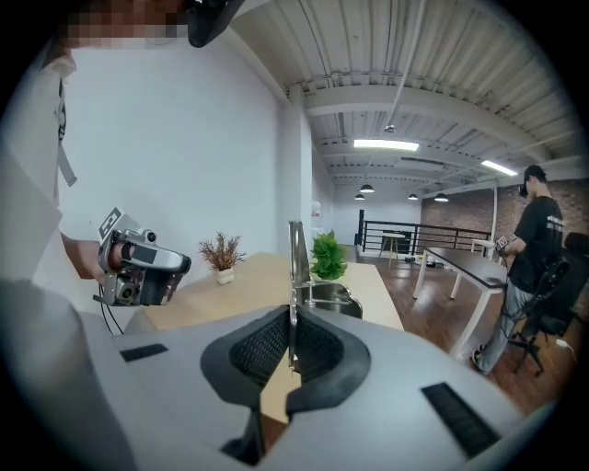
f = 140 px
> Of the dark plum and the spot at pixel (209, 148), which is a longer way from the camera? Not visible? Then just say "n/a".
n/a
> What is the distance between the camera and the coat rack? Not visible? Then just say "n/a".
n/a
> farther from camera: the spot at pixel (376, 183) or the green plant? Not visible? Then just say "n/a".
The spot at pixel (376, 183)
